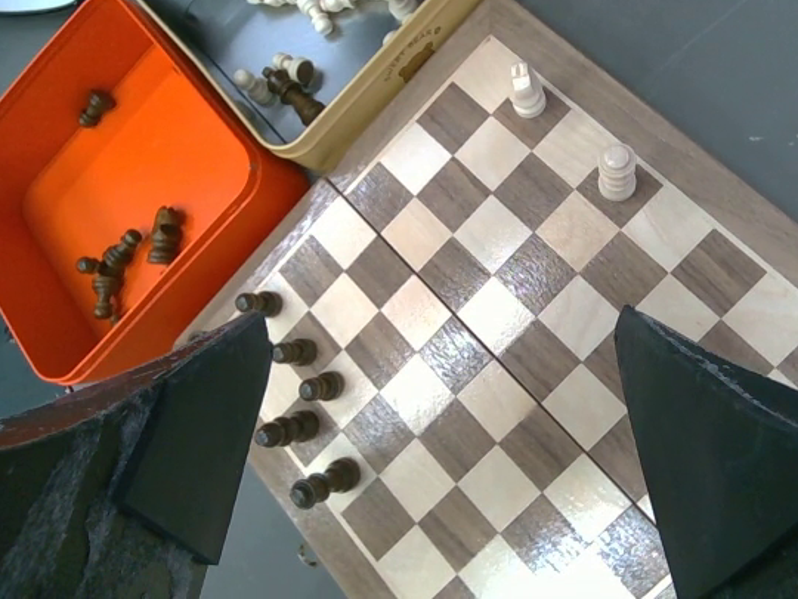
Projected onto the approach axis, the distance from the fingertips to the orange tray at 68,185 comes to 0.22 m.
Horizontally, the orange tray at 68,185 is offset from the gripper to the left.
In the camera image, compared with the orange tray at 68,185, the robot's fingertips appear lower.
